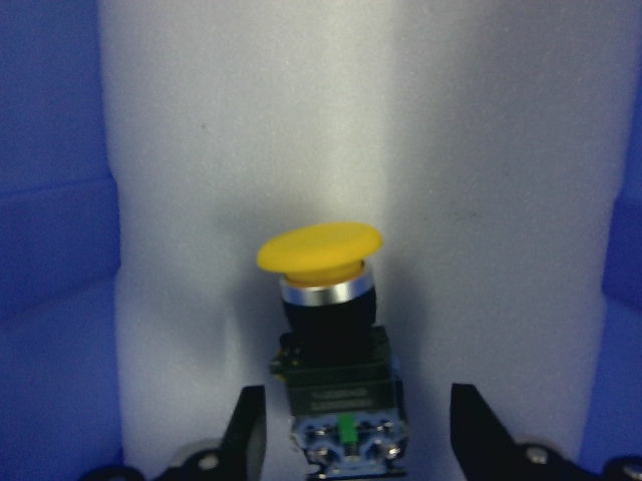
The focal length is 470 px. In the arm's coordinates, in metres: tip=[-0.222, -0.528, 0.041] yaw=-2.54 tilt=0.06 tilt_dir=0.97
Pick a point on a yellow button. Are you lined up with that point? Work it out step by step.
Yellow button: pixel (321, 302)
Where the gripper would land: (357, 408)
Offset right in the picture ~ -0.010 m
Offset up in the picture ~ 0.043 m
Picture right, in the arm's axes = (cos(yaw), sin(yaw)) = (cos(-2.54), sin(-2.54)) = (-0.824, -0.566)
Picture up, in the arm's axes = (-sin(yaw), cos(yaw)) = (0.566, -0.824)
Move = offset right * picture right + offset up * picture up = -0.010 * (-0.824, -0.566) + 0.043 * (0.566, -0.824) = (0.033, -0.030) m
New position = tip + move = (-0.222, -0.528) + (0.033, -0.030) = (-0.189, -0.558) m
Length of the move = sqrt(0.033**2 + (-0.030)**2) = 0.045 m
Lined up (within 0.02 m)? 0.045 >= 0.02, so no
